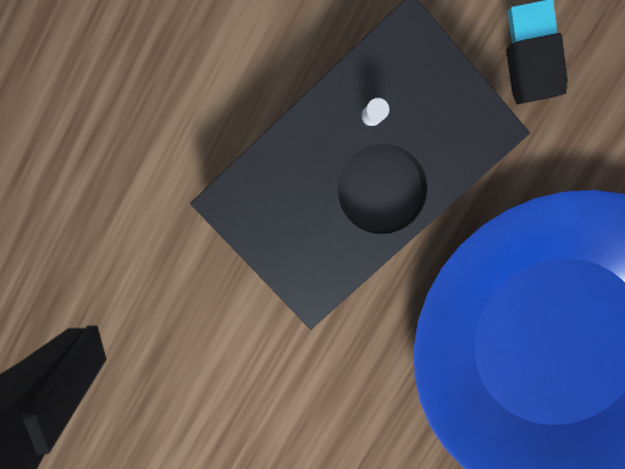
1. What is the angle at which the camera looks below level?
approximately 83°
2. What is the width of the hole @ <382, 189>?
approximately 3.9 cm
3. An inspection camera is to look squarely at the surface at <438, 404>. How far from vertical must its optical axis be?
approximately 22°
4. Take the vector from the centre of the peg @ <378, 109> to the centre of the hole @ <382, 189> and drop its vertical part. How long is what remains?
approximately 3.2 cm
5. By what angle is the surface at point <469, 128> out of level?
approximately 0°
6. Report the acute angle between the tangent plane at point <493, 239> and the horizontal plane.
approximately 22°
